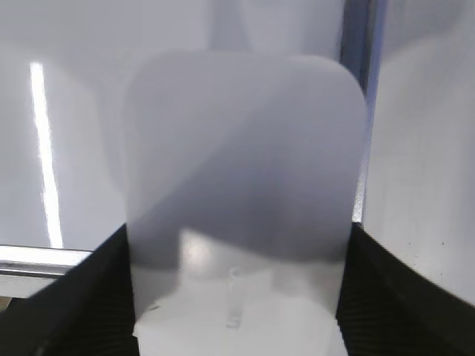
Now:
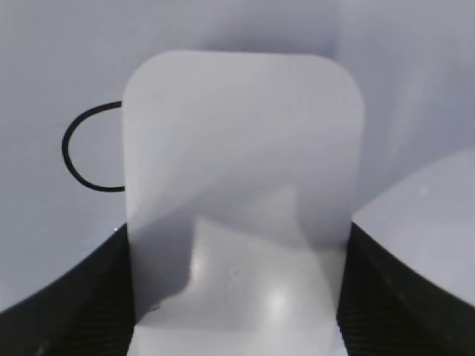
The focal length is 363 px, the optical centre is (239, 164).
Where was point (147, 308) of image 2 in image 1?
moved
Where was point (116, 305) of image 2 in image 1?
on the gripper
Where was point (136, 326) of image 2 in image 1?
moved
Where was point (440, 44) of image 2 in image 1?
out of view
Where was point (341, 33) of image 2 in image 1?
out of view
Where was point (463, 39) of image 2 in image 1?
out of view
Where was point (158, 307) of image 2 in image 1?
moved
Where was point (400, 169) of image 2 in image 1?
out of view
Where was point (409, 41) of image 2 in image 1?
out of view
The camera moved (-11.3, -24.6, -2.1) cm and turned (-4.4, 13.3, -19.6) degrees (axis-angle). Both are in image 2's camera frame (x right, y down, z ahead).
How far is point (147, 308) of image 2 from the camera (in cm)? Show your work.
Match in image 1: it moved, so can't triangulate
Depth ≈ 10.5 cm
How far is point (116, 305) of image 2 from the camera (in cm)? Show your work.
Match in image 1: it moves with the camera, so can't triangulate
Depth ≈ 9.2 cm
